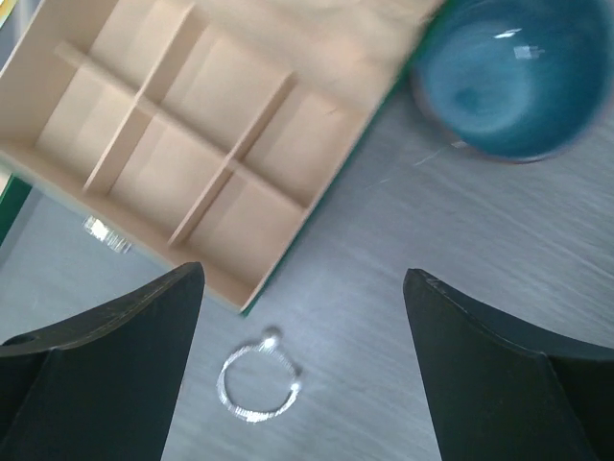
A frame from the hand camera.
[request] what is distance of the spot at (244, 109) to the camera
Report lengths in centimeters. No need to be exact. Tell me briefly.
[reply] The distance between the lens and the spot at (244, 109) is 30 cm.
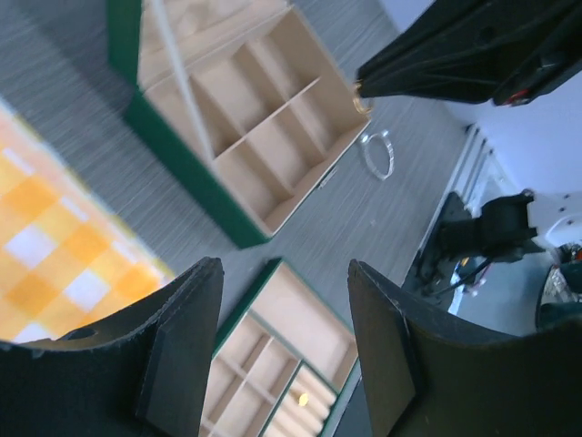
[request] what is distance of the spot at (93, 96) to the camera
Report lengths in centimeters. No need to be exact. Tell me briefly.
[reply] The distance between the lens and the spot at (93, 96) is 32 cm.
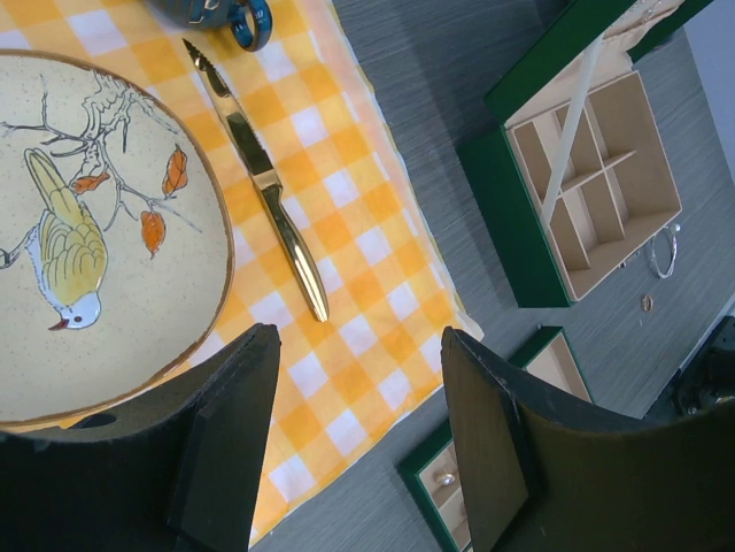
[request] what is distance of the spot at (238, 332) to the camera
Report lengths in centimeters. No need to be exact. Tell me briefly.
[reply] The distance between the lens and the spot at (238, 332) is 30 cm.
